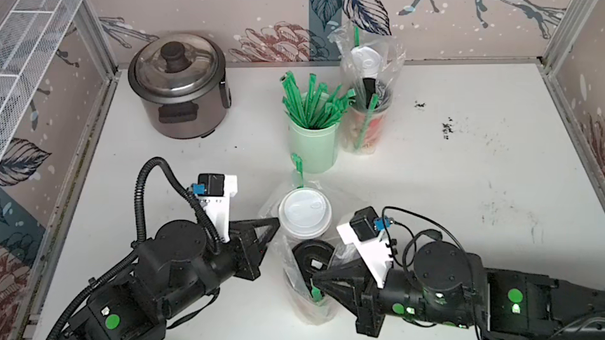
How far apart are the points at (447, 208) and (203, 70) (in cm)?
59.1
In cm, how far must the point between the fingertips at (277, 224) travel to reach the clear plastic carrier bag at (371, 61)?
43.7
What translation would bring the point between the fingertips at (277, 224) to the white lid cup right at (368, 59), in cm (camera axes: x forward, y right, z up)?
29.0, 17.9, 27.9
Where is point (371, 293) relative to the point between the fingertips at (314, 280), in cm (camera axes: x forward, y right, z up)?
-9.1, 6.6, 2.0
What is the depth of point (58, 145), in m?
1.141
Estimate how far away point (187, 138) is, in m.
1.068
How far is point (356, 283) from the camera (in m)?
0.586
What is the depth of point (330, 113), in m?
0.884
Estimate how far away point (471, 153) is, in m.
1.063
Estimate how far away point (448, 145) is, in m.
1.078
